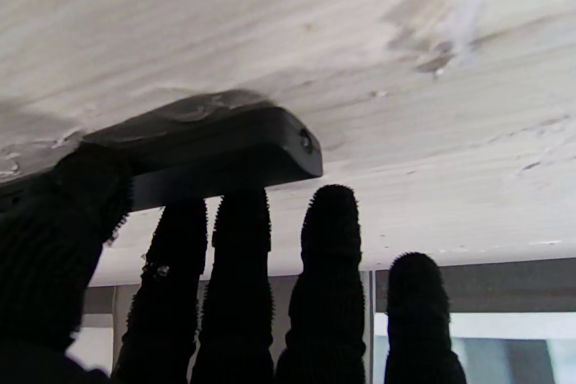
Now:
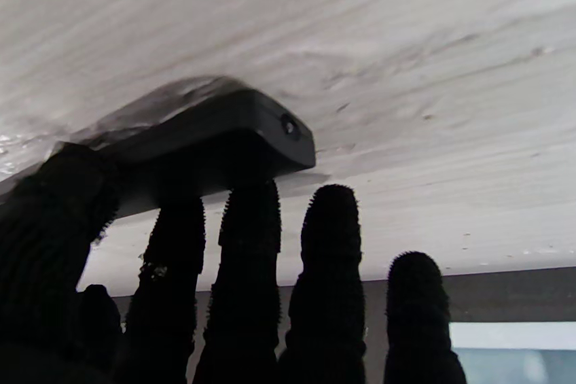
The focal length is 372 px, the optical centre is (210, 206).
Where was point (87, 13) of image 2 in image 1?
out of view
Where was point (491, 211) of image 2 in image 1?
[393, 216]
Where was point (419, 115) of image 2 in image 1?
hidden
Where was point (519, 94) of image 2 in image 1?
[371, 125]
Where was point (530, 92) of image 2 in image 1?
[381, 124]
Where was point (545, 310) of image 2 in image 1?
[468, 302]
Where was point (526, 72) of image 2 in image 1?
[370, 109]
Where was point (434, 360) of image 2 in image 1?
on the gripper
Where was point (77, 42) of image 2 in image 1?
out of view
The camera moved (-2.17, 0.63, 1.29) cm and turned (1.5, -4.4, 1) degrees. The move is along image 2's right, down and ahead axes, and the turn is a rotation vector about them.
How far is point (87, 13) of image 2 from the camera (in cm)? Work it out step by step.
Same point in image 1: out of view, so can't triangulate
Depth ≈ 6.7 cm
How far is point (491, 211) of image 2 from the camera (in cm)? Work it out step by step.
Same point in image 1: (393, 216)
Lens distortion: small
With the camera's turn undone = (393, 216) rotated by (-1.5, 4.4, -1) degrees = (430, 223)
Parallax in x = 430 - 491 = -61 px
Pixels from centre = 430 - 210 = 220 px
Depth = (focal length · move right - pixels from centre · move ahead) / parallax = (372 · (-2.17) - 220 · 1.29) / (-61) = (-807.24 - 283.8) / (-61) = -1091.04 / (-61) = 17.9 cm
